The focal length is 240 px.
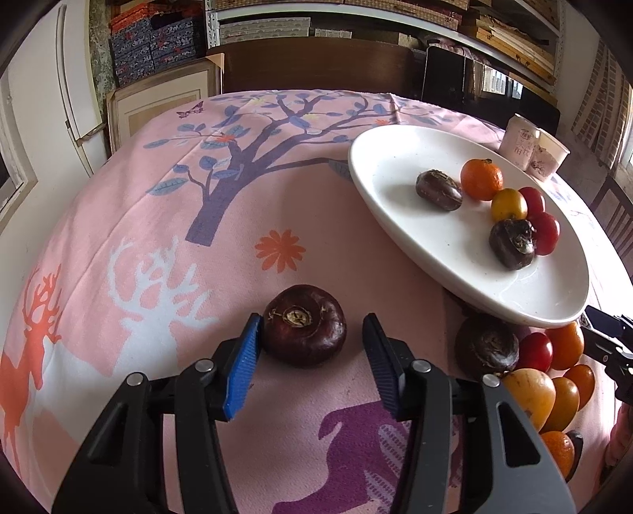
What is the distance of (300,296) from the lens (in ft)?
0.379

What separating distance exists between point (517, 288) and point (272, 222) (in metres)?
0.189

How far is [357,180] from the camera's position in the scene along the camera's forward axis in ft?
0.473

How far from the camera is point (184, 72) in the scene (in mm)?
696

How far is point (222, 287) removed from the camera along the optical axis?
13.8 centimetres

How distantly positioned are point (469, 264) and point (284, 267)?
12.5cm

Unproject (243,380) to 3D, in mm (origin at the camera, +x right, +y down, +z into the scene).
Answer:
(-27, 46, 82)

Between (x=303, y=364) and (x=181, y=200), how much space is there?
0.171 m

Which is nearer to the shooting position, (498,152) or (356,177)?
(356,177)

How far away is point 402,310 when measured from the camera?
0.431 feet

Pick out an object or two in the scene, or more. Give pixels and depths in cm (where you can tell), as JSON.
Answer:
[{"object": "dark water chestnut", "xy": [304, 325]}, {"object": "pink tablecloth", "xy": [139, 222], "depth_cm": 16.7}]

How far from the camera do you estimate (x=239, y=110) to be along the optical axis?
0.329m

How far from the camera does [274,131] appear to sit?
27.1cm

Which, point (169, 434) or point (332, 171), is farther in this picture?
point (332, 171)

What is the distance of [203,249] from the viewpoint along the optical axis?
155mm

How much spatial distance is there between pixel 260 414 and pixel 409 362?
2.83 inches

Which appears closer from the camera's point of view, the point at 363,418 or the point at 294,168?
the point at 363,418

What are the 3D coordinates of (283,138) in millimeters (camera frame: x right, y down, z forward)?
(-34, -142, 258)
